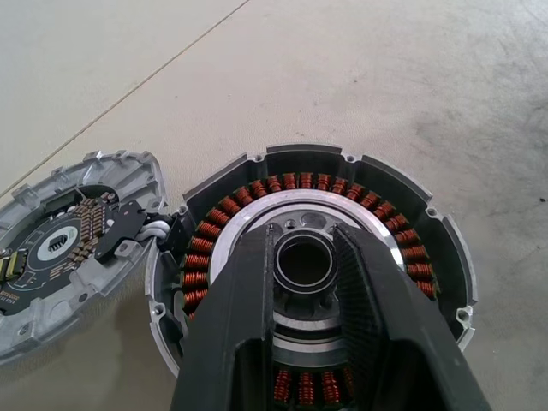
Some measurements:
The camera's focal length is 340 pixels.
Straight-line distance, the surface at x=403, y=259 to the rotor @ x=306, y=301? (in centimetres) 3.3 centimetres.
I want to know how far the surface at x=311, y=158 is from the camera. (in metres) 0.125 metres.
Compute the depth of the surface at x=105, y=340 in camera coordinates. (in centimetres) 11.7 centimetres.
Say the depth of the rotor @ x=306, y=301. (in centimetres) 10.0 centimetres.
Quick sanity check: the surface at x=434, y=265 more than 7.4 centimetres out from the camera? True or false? True.
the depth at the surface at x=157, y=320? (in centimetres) 9.2 centimetres.
